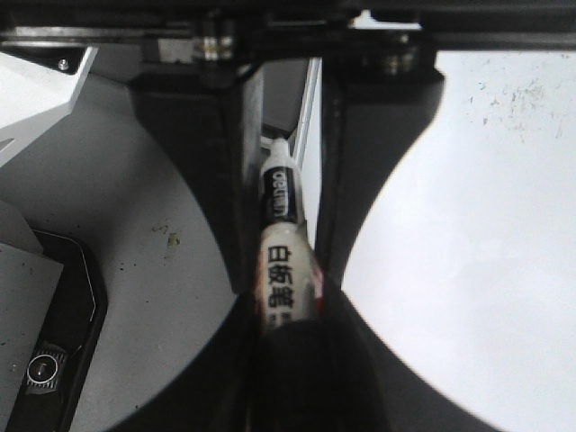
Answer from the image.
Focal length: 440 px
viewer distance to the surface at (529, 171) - 36.9 cm
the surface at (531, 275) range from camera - 33.8 cm
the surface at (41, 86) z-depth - 39.3 cm
